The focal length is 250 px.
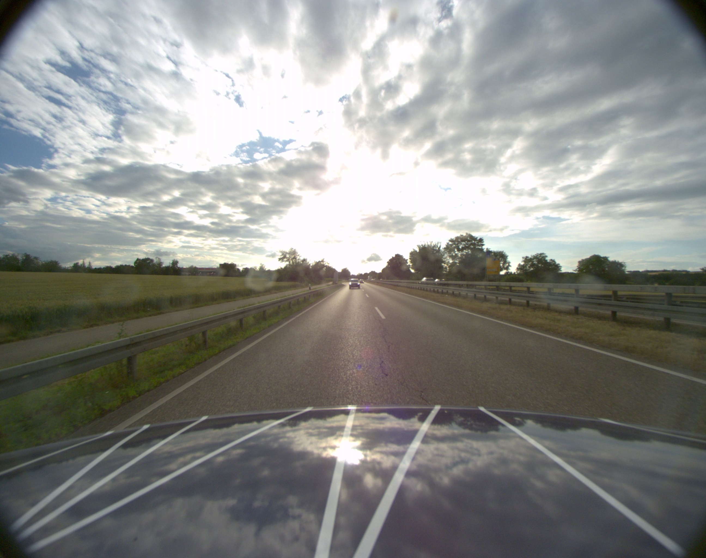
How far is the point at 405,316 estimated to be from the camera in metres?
10.4

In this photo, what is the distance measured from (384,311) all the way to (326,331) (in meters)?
4.81

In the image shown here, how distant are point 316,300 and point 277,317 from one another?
7986 mm

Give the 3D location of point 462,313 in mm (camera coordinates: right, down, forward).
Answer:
(4739, 1378, 10874)

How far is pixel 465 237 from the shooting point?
47113 millimetres

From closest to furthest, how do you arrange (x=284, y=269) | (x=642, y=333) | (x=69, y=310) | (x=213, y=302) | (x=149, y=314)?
1. (x=642, y=333)
2. (x=69, y=310)
3. (x=149, y=314)
4. (x=213, y=302)
5. (x=284, y=269)

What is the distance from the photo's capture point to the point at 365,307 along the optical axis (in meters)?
14.1

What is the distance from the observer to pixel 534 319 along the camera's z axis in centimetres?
851

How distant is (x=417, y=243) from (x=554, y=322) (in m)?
61.5

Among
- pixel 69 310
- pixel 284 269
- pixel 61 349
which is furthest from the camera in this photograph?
pixel 284 269

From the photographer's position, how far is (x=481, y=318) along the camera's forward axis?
9.34 m

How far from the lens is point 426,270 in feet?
213

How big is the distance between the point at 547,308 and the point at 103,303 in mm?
22091

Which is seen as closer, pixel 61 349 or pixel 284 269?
pixel 61 349

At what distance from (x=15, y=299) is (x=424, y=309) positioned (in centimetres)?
2321

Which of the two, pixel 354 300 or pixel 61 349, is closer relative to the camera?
pixel 61 349

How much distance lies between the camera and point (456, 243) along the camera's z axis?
47.2 m

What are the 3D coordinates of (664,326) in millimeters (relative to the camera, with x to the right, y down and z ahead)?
(8296, 1203, 6632)

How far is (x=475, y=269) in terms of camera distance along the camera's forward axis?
4185cm

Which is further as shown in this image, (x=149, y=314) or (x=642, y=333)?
(x=149, y=314)

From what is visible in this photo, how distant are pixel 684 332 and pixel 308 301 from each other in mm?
17978

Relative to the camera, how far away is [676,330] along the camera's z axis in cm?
700

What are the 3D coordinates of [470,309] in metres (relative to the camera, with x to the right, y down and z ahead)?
(5.38, 1.30, 11.46)
